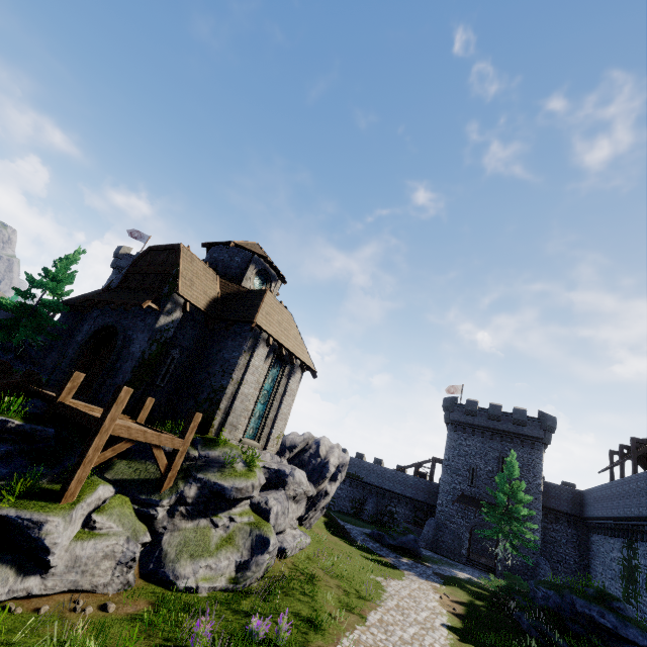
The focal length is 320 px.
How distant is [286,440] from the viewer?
20078mm

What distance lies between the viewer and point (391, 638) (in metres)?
11.6

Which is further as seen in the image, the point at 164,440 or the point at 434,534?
the point at 434,534

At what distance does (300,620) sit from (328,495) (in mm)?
9249

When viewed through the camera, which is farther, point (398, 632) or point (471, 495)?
point (471, 495)

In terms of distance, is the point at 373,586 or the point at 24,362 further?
the point at 24,362

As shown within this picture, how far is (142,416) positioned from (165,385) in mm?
2771

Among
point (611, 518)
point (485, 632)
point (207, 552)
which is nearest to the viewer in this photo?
point (207, 552)

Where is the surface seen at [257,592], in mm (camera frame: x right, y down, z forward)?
(-2093, 8517, 10227)

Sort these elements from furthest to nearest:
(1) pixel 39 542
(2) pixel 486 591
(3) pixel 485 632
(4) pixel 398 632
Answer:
(2) pixel 486 591 → (3) pixel 485 632 → (4) pixel 398 632 → (1) pixel 39 542

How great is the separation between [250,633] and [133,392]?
10.2 metres

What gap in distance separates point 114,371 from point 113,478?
5517 millimetres

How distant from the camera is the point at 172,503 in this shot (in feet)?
36.3

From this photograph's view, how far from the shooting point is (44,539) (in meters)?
7.74

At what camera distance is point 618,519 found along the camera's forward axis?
2362 cm

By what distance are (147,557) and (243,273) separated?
15422 mm

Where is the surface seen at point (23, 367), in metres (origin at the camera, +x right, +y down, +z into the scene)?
(-20.91, 3.07, 22.56)

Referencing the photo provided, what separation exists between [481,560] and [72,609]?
4056 cm

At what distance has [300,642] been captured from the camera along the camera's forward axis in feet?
30.7

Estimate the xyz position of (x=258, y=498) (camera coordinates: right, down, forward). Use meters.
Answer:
(-2.77, 7.45, 13.74)

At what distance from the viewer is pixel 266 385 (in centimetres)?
1830

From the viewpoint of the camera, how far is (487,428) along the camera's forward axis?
38.1 m

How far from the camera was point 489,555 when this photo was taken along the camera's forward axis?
1539 inches
